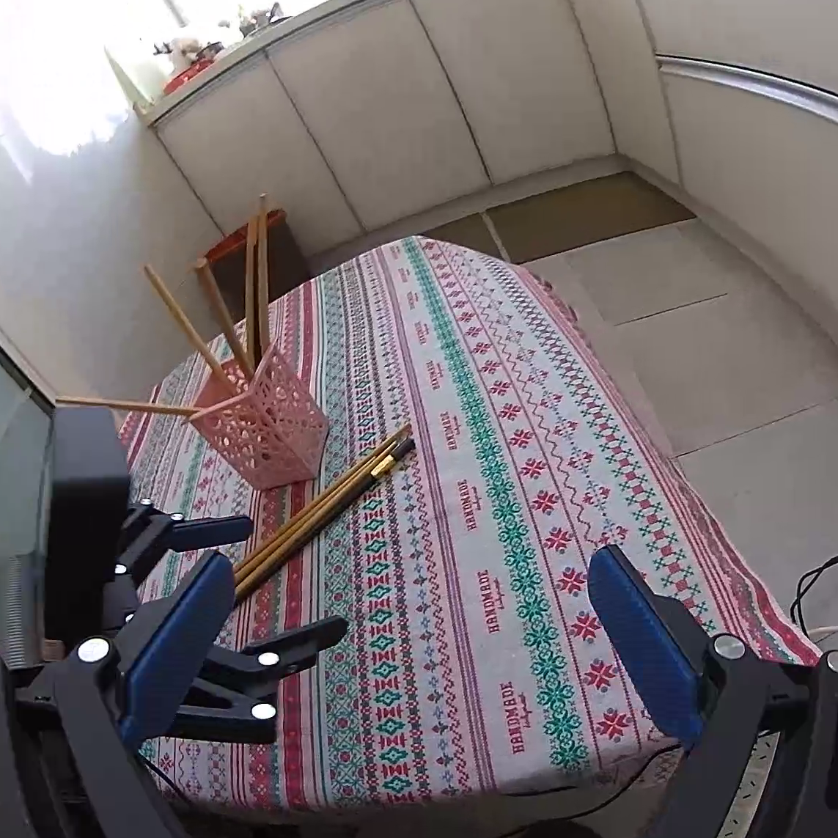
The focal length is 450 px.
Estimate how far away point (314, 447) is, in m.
0.384
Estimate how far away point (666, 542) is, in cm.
22.1
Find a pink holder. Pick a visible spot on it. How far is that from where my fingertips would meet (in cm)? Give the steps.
Where the fingertips would meet: pixel (415, 554), depth ≈ 12.9 cm
Pink holder: pixel (267, 427), depth ≈ 33.6 cm
Ahead = object depth - fingertip depth = 33.6 - 12.9 = 20.7 cm
Right of the fingertips ≈ -11.3 cm
Down from the fingertips ≈ -3.9 cm
Straight-line distance = sqrt(ahead^2 + right^2 + down^2) = sqrt(20.7^2 + (-11.3)^2 + (-3.9)^2) = 23.9 cm
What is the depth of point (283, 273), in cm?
110.3
